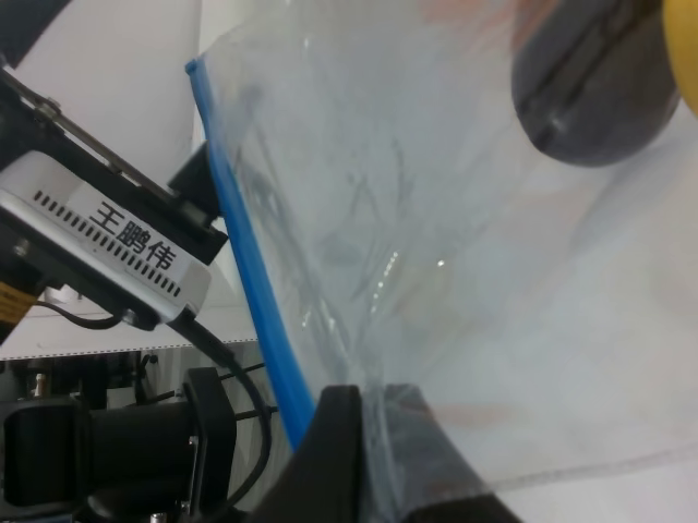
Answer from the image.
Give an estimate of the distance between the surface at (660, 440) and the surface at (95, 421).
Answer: 49 cm.
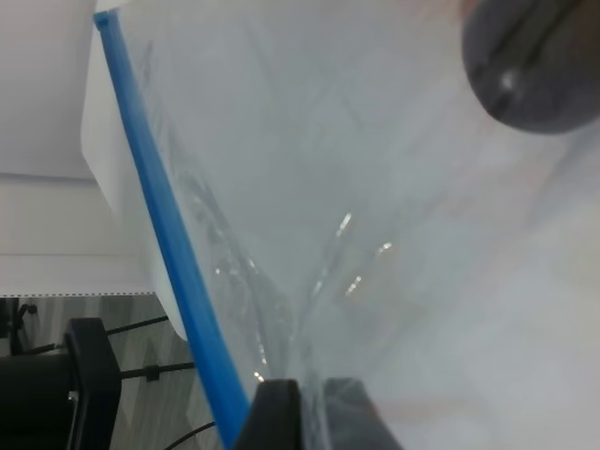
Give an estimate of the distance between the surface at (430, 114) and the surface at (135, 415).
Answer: 333 cm.
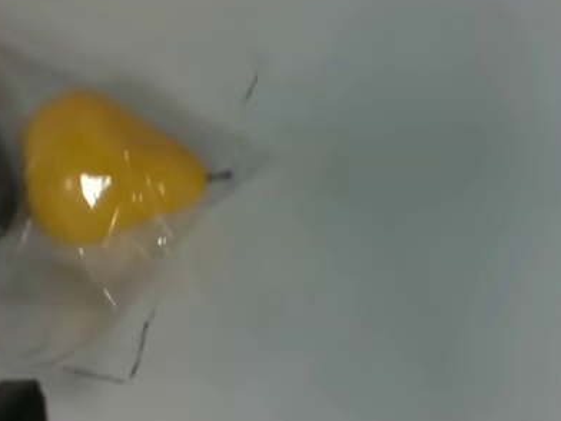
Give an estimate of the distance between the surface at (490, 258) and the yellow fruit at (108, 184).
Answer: 21 cm.
